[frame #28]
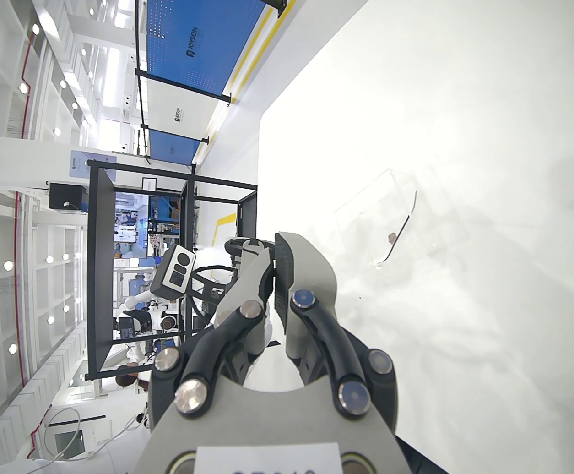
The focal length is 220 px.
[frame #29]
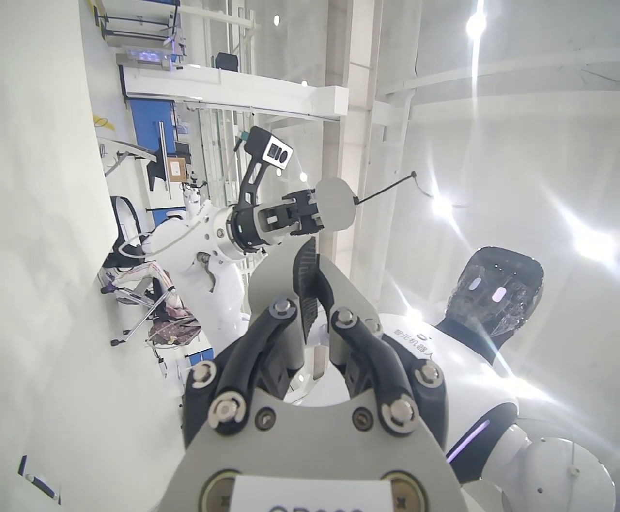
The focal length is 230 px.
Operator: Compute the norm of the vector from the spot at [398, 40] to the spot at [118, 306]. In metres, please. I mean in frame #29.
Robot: About 4.74 metres
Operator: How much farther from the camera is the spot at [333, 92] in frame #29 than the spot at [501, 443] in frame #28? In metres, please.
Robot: 3.00 metres
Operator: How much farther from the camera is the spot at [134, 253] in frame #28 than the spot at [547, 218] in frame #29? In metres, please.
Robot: 2.07 metres
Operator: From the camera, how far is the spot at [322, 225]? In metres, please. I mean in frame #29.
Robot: About 0.26 metres
